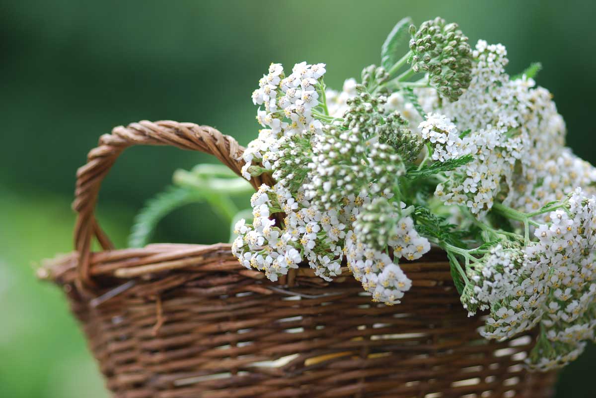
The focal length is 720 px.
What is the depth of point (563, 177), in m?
0.30
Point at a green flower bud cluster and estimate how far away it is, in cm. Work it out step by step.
Position in the image: (350, 166)
Edges: (310, 175), (398, 155)
Size in pixels = √((398 − 310)² + (175 − 155)²) = 90 px
Real size ≈ 3.0 cm
Distance from the camera = focal length × real size ÷ size in pixels = 720 × 3.0 ÷ 90 = 24.0 cm
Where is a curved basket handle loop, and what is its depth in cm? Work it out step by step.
Position in the image: (131, 138)
Edges: (75, 210), (211, 128)
Size in pixels = √((211 − 75)² + (210 − 128)²) = 159 px
Real size ≈ 6.7 cm
Distance from the camera = focal length × real size ÷ size in pixels = 720 × 6.7 ÷ 159 = 30.3 cm
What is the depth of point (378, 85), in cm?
28.3
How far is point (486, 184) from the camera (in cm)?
26.2
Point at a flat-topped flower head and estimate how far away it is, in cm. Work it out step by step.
Position in the image: (442, 56)
Edges: (425, 21), (460, 95)
Size in pixels = √((460 − 425)² + (95 − 21)²) = 82 px
Real size ≈ 3.1 cm
Distance from the camera = focal length × real size ÷ size in pixels = 720 × 3.1 ÷ 82 = 27.2 cm
